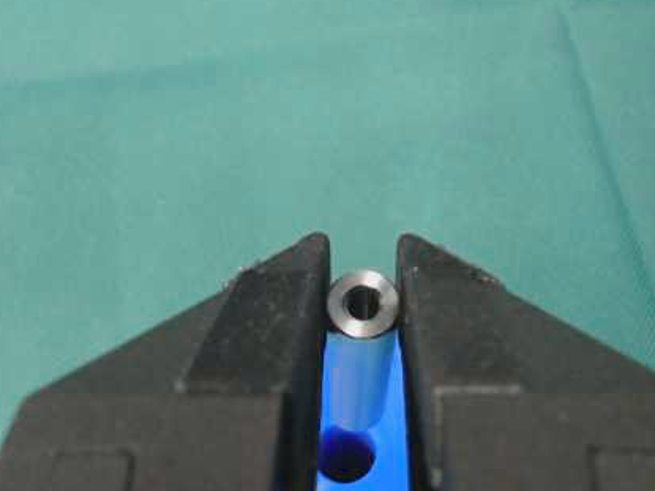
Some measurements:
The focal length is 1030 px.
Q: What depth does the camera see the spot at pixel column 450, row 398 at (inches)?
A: approximately 4 in
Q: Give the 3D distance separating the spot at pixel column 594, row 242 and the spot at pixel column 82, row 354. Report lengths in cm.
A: approximately 15 cm
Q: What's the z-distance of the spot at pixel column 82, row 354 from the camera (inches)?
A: approximately 11 in
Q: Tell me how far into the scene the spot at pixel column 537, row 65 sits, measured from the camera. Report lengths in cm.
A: approximately 32 cm
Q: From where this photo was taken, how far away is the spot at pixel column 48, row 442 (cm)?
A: approximately 9 cm
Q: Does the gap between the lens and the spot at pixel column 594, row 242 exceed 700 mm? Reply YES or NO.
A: NO
